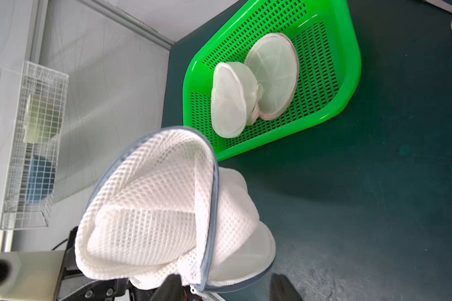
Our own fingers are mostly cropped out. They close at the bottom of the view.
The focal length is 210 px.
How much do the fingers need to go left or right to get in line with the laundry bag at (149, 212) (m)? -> Left: 0.052 m.
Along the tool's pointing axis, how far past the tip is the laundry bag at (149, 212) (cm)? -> 5.6 cm.
